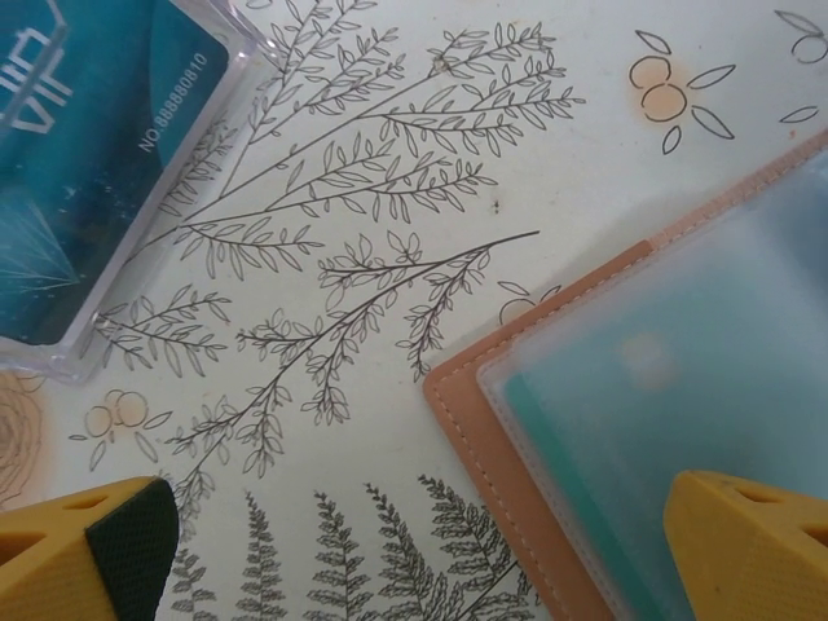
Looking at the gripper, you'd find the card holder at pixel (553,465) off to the right in this shot.
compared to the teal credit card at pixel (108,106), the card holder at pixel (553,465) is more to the right in this shot.
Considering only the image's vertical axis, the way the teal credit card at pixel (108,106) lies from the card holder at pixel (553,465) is up.
